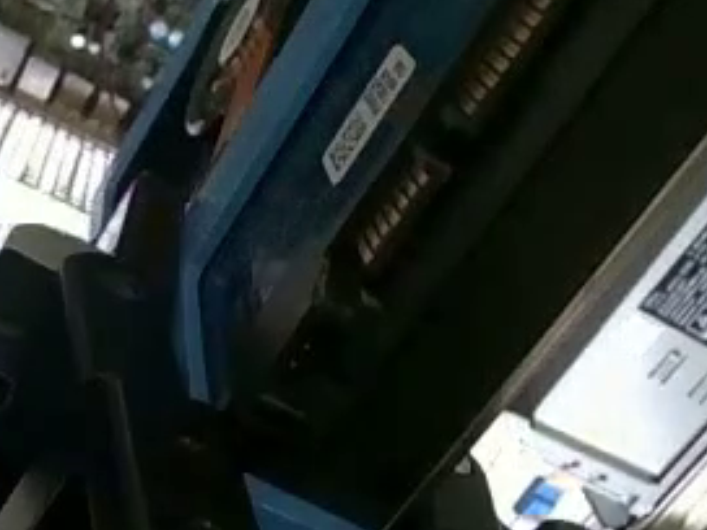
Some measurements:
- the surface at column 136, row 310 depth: 11 cm
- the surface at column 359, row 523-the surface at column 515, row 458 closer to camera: The surface at column 359, row 523
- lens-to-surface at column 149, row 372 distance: 10 cm
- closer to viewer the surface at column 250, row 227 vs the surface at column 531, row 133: The surface at column 531, row 133
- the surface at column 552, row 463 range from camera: 42 cm
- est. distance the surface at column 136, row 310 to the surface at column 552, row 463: 34 cm
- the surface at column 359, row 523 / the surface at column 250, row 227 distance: 4 cm
